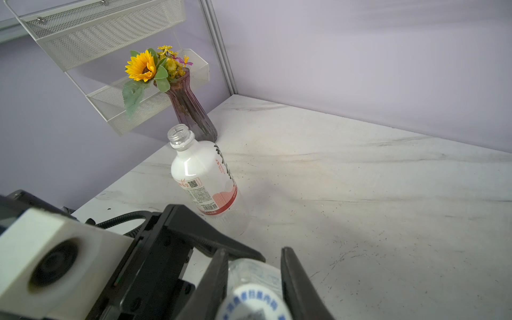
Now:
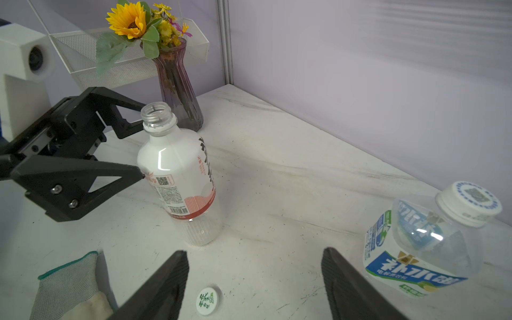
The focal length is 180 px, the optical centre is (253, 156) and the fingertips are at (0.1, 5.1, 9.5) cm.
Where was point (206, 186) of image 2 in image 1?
[227, 182]
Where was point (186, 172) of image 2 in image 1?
[209, 173]
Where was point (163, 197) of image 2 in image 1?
[195, 198]
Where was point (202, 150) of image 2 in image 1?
[218, 154]
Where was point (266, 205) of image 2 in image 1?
[285, 193]
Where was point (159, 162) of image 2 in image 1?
[186, 170]
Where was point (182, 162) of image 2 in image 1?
[204, 166]
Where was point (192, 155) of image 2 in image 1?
[211, 159]
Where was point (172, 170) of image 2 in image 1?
[198, 174]
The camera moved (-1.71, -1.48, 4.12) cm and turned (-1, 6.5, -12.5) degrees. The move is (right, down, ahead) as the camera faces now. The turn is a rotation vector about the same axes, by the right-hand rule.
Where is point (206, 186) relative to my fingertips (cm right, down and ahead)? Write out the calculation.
Match in image 1: (227, 182)
Lens distortion: small
With the camera's turn undone = (227, 182) rotated by (1, -6.5, 12.5) degrees = (201, 171)
Shift in y = 171 - 186 = -15 px
Pixels from centre = 171 - 156 = 15 px
Depth = (focal length * move down - pixels from centre * move ahead) / shift = (180 * (-1.48) - 15 * 4.12) / (-15) = (-266.4 - 61.8) / (-15) = -328.2 / (-15) = 21.9 cm
Right of the camera ≈ -5.7 cm
Down from the camera ≈ 3.4 cm
Offset = (right, down, depth) - fingertips = (-5.7, 3.4, 21.9) - (0.1, 5.1, 9.5) = (-5.8, -1.7, 12.4) cm
Is that point where the fingertips would close? no
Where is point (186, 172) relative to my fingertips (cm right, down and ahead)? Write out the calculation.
Match in image 1: (209, 173)
Lens distortion: small
With the camera's turn undone = (209, 173) rotated by (1, -6.5, 12.5) degrees = (184, 158)
Shift in y = 158 - 172 = -14 px
Pixels from centre = 158 - 156 = 2 px
Depth = (focal length * move down - pixels from centre * move ahead) / shift = (180 * (-1.48) - 2 * 4.12) / (-14) = (-266.4 - 8.24) / (-14) = -274.64 / (-14) = 19.6 cm
Right of the camera = (x - centre x) * depth / focal length = (186 - 253) * 19.6 / 180 = -7.3 cm
Down from the camera = (y - centre y) * depth / focal length = (172 - 156) * 19.6 / 180 = 1.7 cm
Offset = (right, down, depth) - fingertips = (-7.3, 1.7, 19.6) - (0.1, 5.1, 9.5) = (-7.4, -3.4, 10.1) cm
Is that point where the fingertips would close? no
